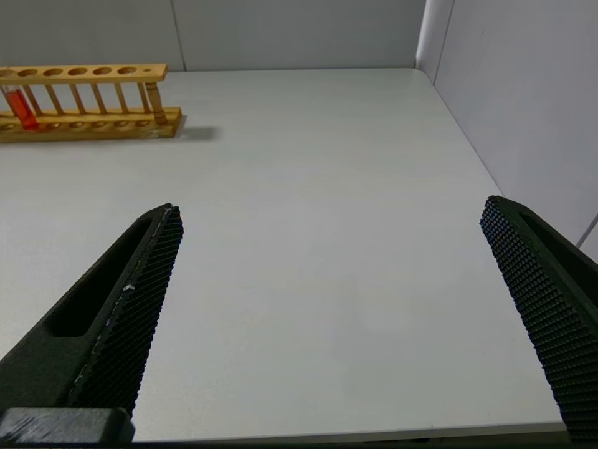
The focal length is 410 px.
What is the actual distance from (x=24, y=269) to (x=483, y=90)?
22.36 inches

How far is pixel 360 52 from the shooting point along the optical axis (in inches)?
30.10

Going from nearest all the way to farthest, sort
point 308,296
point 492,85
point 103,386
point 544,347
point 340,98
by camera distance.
point 103,386
point 544,347
point 308,296
point 492,85
point 340,98

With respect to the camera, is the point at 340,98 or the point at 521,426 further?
the point at 340,98

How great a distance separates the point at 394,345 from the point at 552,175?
0.251m

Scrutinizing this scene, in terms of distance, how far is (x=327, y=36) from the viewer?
74.0cm

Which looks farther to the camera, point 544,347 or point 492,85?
point 492,85

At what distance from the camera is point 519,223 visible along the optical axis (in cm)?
10.6

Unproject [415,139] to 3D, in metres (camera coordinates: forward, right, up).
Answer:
(0.584, 0.168, 0.122)

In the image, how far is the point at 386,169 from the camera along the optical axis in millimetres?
520

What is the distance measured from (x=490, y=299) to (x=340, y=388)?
0.171 m

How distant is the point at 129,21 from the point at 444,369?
2.339 ft

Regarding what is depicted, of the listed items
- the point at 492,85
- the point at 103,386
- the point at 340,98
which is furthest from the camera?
the point at 340,98

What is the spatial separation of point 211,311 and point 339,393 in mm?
118

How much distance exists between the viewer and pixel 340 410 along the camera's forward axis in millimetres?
261

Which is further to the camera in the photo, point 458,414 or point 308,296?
point 308,296

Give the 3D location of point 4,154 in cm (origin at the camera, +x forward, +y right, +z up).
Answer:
(50.3, -36.6, 8.7)

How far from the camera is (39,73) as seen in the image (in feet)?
1.686

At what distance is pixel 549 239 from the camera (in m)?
0.101

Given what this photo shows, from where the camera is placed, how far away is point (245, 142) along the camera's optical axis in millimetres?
564

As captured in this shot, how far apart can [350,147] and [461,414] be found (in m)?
0.374

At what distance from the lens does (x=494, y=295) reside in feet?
1.193

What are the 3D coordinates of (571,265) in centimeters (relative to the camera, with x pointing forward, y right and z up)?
(9.4, 6.4, -1.0)
